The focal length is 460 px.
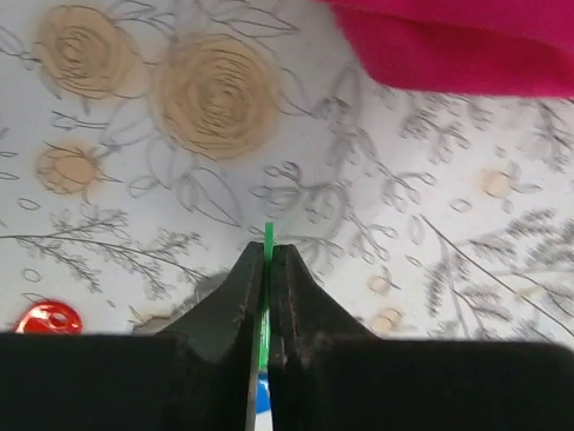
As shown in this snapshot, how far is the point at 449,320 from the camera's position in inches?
7.19

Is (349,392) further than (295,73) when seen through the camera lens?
No

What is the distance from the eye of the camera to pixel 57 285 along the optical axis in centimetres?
17.1

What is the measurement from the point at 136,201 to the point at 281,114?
0.058 metres

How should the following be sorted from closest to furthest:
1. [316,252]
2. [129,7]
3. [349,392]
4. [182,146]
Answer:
[349,392], [129,7], [182,146], [316,252]

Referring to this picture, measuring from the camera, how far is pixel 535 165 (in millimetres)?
151

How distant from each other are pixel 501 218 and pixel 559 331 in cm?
6.3

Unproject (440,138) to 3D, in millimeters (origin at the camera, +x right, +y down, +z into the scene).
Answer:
(49, -25, 146)

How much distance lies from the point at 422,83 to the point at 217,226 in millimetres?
83

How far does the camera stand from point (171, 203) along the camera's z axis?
15.5 centimetres

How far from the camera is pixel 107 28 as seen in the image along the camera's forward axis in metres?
0.127

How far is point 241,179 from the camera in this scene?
151 mm

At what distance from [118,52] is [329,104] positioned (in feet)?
0.211

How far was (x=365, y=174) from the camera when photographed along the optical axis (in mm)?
152

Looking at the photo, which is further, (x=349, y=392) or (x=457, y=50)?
(x=457, y=50)

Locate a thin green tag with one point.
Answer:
(266,233)

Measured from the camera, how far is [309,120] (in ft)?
0.466

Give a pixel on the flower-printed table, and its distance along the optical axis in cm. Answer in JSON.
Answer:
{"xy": [512, 260], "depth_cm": 16.9}

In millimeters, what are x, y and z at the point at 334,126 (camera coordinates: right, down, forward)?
(15, -28, 143)
